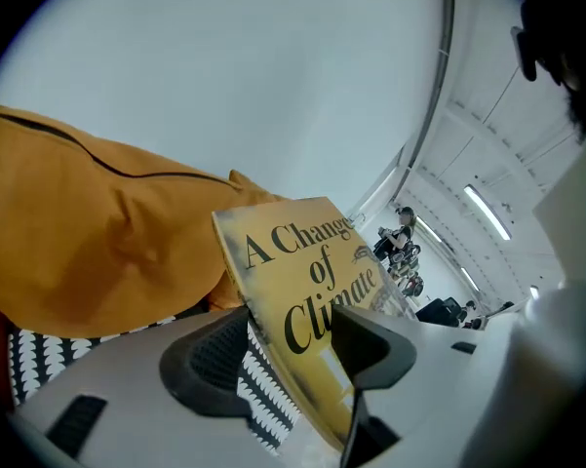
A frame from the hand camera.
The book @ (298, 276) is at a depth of 4 in.
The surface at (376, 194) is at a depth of 116 in.
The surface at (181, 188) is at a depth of 7 in.
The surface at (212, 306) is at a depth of 14 in.
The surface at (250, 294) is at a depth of 3 in.
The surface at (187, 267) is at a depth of 8 in.
